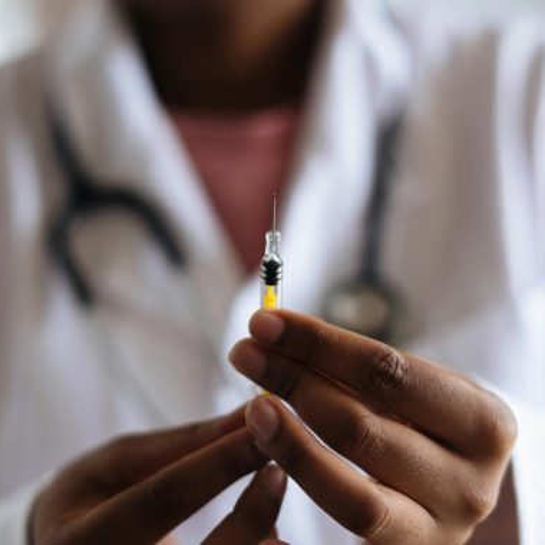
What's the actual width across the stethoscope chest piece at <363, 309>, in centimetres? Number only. 4.3
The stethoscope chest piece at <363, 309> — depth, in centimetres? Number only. 72.5
